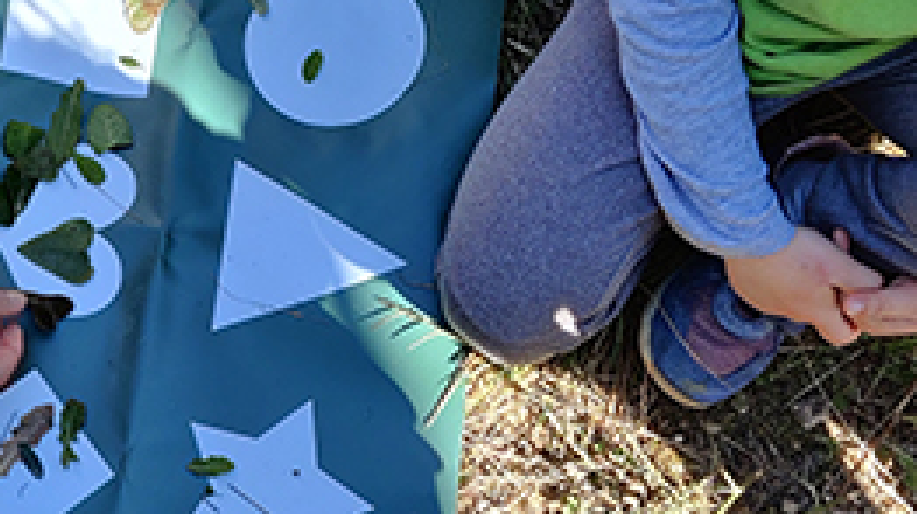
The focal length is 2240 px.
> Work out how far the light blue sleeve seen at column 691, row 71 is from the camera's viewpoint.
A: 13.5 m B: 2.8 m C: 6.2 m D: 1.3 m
D
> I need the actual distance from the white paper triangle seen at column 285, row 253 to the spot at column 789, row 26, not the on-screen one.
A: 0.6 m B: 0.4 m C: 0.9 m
B
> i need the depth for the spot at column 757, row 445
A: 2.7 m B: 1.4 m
B
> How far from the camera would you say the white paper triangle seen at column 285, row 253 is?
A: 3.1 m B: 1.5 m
B
